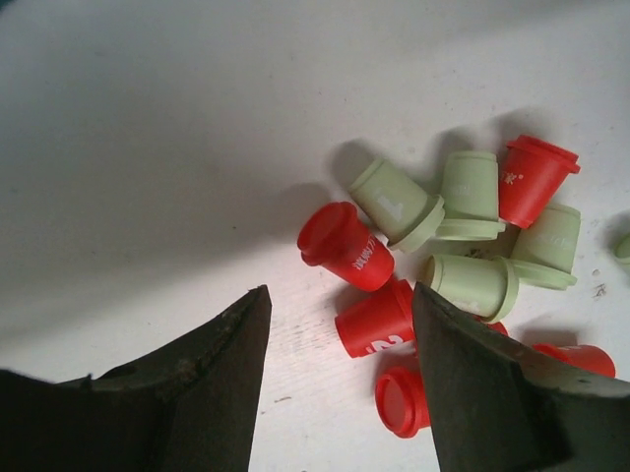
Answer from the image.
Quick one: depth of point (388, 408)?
214 mm
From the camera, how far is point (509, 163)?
198 mm
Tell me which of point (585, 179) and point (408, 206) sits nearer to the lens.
Point (408, 206)
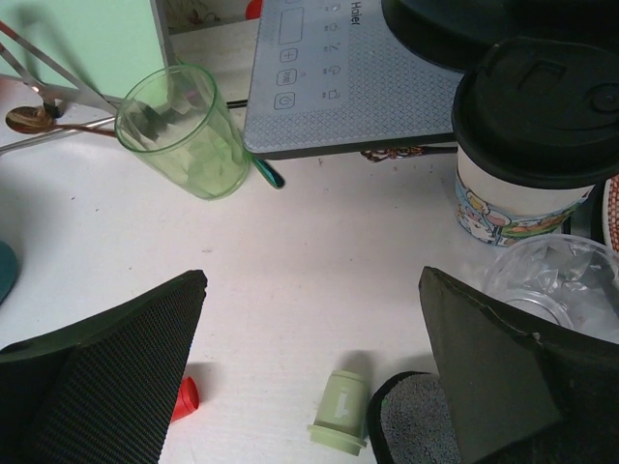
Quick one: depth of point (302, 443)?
245 mm
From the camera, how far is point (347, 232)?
299 mm
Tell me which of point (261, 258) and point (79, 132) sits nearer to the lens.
Point (261, 258)
